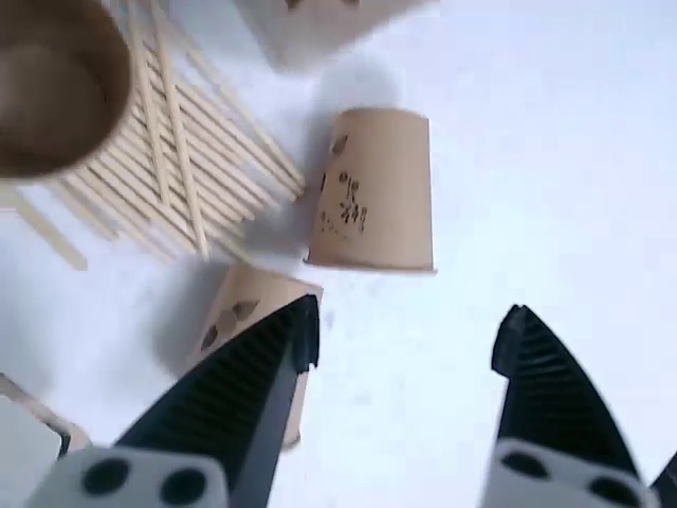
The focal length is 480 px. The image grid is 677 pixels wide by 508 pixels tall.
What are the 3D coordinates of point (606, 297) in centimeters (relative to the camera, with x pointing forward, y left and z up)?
(40.3, -22.9, -4.1)

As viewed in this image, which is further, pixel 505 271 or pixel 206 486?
pixel 505 271

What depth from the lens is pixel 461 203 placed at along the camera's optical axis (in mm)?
332

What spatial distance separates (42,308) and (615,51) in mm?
422

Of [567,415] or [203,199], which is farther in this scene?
[203,199]

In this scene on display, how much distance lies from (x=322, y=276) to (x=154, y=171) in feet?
0.376

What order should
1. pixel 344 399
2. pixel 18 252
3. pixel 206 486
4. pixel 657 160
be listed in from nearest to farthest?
pixel 206 486
pixel 18 252
pixel 344 399
pixel 657 160

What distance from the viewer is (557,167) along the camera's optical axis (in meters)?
0.361

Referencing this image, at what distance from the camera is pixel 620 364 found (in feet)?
1.390

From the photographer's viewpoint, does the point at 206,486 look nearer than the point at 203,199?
Yes

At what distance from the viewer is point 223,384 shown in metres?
0.100

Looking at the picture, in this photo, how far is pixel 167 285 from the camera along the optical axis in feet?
0.874

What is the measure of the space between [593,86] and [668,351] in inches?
10.35

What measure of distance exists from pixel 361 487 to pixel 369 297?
0.445 ft

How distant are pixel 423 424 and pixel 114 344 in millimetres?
218

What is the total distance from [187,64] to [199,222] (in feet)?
0.274

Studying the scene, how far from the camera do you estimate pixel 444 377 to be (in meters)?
0.350

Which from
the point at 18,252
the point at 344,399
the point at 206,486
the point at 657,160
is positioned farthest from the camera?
the point at 657,160

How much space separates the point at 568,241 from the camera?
1.234 ft

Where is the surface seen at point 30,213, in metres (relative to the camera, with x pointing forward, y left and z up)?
(0.237, 0.148, 0.017)

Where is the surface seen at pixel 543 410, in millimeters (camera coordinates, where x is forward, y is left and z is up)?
(92, -40, -31)

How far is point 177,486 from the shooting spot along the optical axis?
0.244 ft

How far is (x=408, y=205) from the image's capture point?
9.56 inches
